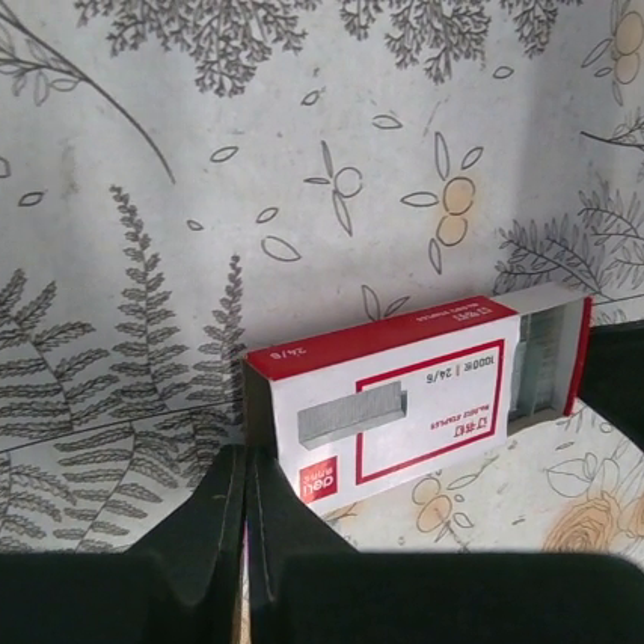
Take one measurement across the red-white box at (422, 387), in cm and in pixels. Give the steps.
Physical size: about 3.8 cm
Edges: (405, 314), (442, 466)
Size in the image = sqrt((442 - 405)^2 + (466 - 314)^2) = 156 px
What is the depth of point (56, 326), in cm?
12.3
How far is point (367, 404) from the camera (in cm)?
14.2
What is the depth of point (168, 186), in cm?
12.3
